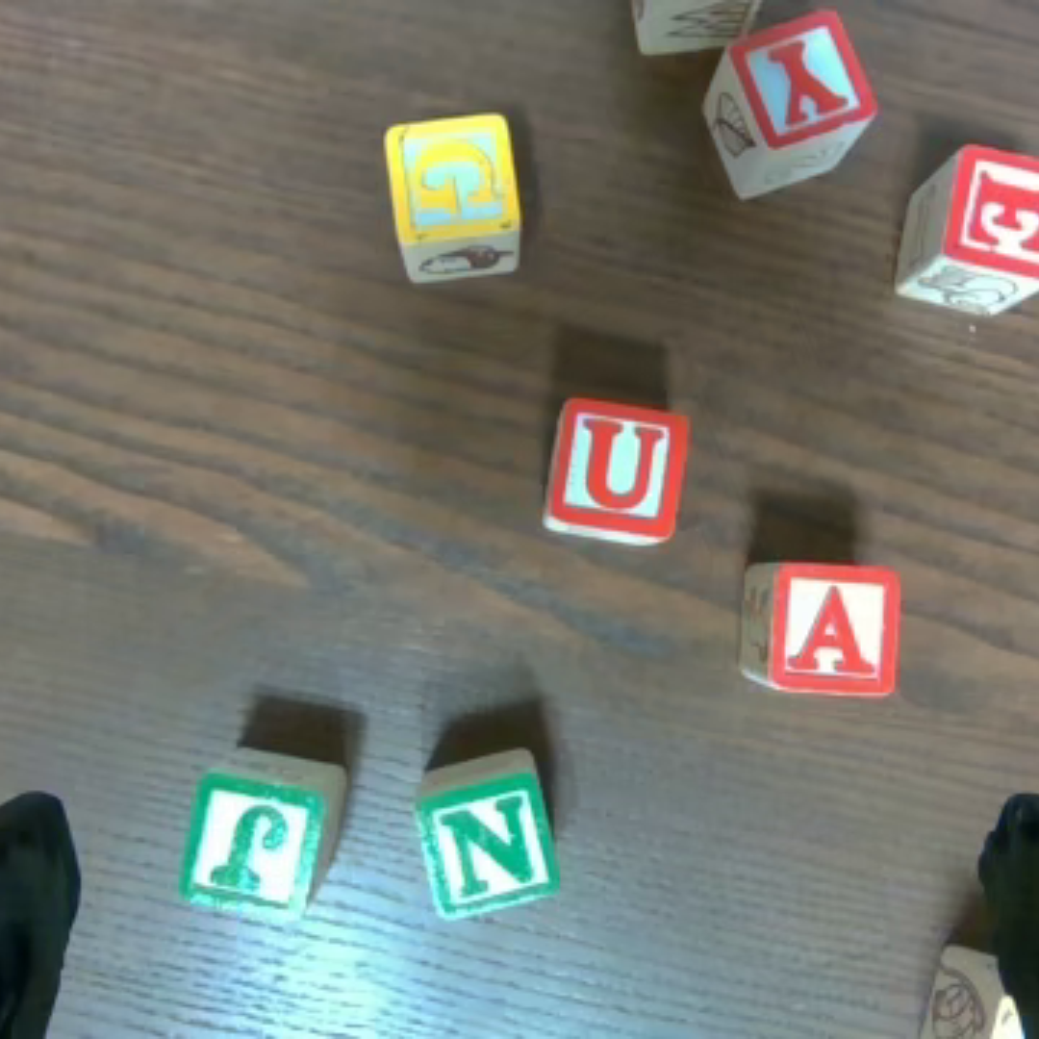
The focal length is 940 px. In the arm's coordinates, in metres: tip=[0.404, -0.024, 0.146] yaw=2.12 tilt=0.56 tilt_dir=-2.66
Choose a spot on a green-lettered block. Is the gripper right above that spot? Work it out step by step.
Green-lettered block: at (486, 826)
Spot straight below the gripper: (490, 708)
Offset right in the image ≈ -0.001 m
Offset up in the image ≈ -0.024 m
Image right, in the arm's axes = (cos(yaw), sin(yaw)) = (cos(2.12), sin(2.12)) = (-0.522, 0.853)
Image up, in the arm's axes = (-sin(yaw), cos(yaw)) = (-0.853, -0.522)
Move = offset right * image right + offset up * image up = -0.001 * (-0.522, 0.853) + (-0.024) * (-0.853, -0.522) = (0.021, 0.012) m
New position = tip + move = (0.404, -0.024) + (0.021, 0.012) = (0.425, -0.012) m
Length of the move = sqrt(0.021^2 + 0.012^2) = 0.024 m
Lined up (within 0.02 m)? 0.024 >= 0.02, so no
